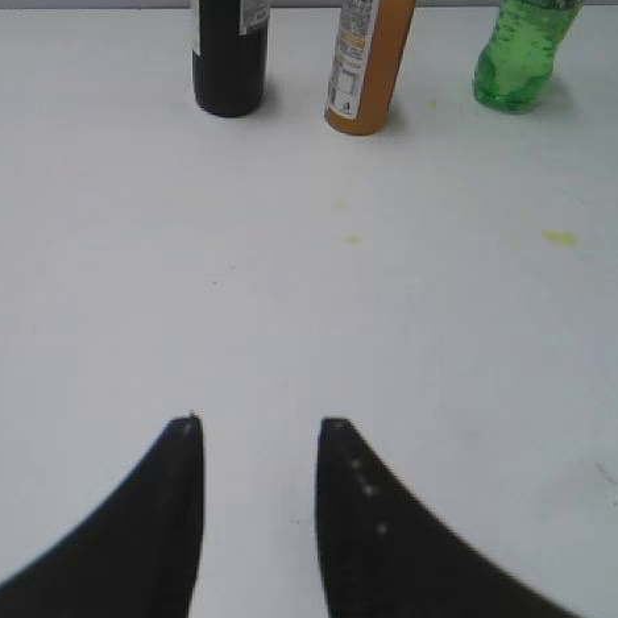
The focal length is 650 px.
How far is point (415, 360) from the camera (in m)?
0.386
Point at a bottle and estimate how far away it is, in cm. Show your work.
Location: (373, 27)
Edge pixels: (334, 58), (398, 68)
Span in pixels = √((398 - 334)² + (68 - 58)²) = 65 px
Physical span ≈ 4.8 cm
Depth = focal length × physical span / span in pixels = 650 × 4.8 / 65 = 48.0 cm
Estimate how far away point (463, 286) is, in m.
0.425
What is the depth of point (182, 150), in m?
0.502
